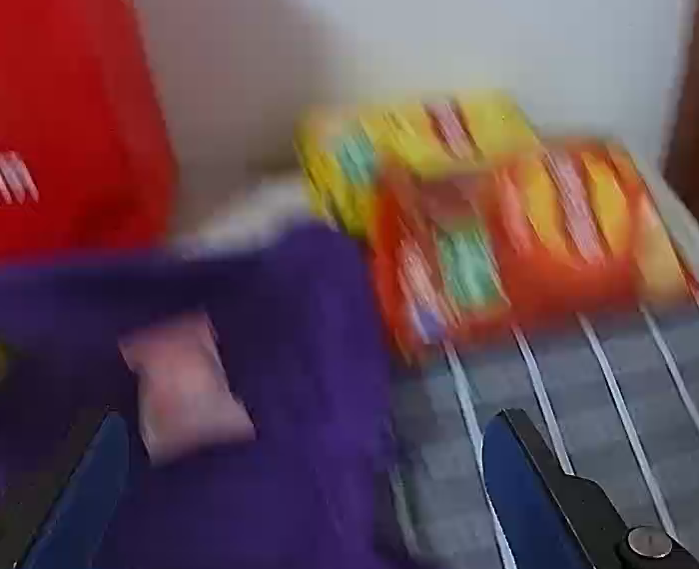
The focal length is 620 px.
estimated depth of the point at (163,459): 295 millimeters
the point at (115,279) distance from lens: 357 millimeters
depth reading for the point at (256,198): 453 millimeters
closest to lens, the point at (659,424) or the point at (303,196): The point at (659,424)
